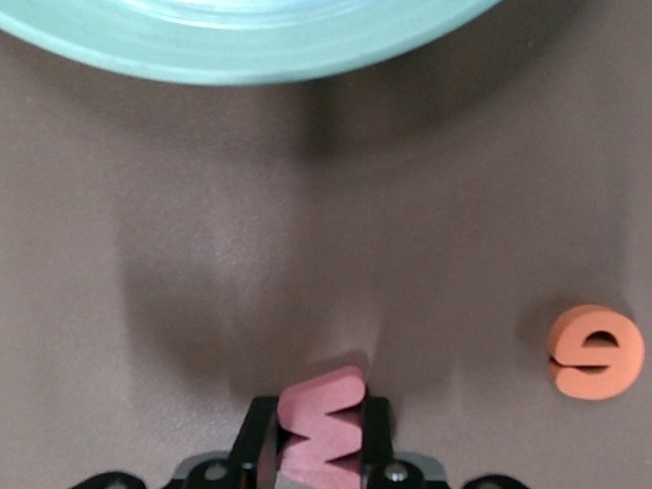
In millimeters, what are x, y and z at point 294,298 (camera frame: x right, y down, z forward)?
(-9, 15, 155)

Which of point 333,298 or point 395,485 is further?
point 333,298

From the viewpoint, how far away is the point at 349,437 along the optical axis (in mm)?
151

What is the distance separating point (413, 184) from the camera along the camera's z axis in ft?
0.489

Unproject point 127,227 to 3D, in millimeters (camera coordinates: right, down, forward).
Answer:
(-54, -5, 154)

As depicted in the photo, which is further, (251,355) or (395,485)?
(251,355)

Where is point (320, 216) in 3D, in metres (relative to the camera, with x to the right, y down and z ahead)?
(-0.001, -0.008, 0.151)

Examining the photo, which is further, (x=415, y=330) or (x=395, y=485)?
(x=415, y=330)

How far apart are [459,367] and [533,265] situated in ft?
0.116

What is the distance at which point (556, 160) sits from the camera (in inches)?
5.78

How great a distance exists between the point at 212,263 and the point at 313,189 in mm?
34

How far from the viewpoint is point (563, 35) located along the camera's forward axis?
0.142 meters

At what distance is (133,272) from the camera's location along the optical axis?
156 mm

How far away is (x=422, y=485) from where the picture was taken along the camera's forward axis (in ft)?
0.378

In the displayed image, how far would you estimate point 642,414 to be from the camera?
15.8 centimetres

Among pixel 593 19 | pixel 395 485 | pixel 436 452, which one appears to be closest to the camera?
pixel 395 485

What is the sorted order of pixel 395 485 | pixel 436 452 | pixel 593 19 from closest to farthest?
pixel 395 485, pixel 593 19, pixel 436 452

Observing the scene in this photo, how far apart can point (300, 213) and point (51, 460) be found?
102mm

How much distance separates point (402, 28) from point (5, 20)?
0.084 meters

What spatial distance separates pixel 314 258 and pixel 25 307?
0.081m

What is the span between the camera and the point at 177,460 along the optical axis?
0.164m

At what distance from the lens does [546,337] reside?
155mm

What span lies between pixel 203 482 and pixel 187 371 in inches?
1.84
